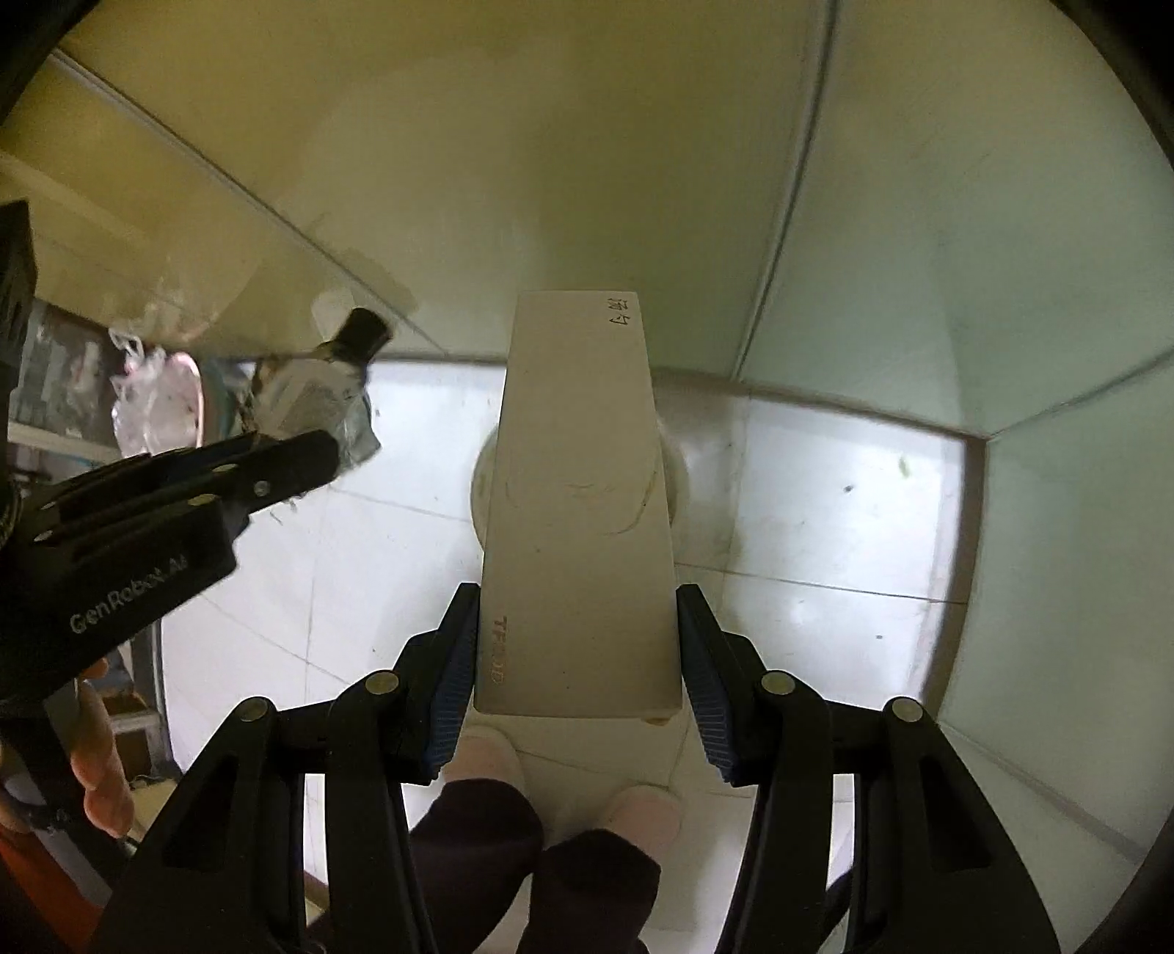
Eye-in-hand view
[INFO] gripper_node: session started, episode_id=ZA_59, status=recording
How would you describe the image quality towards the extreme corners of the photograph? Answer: The corners are darkened by black vignetting, as is typical of a wide-angle lens.
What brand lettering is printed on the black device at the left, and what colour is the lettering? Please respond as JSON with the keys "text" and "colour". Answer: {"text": "GenRobot.AI", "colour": "white"}
Width of the white box at (580, 514) please. Answer in a sentence. Answer: I'd put it at 5.2 centimeters.
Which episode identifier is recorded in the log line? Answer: ZA_59
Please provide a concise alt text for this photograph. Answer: A black two-jaw gripper holds a long pale box above a white tiled floor, with a second gripper visible at the left.
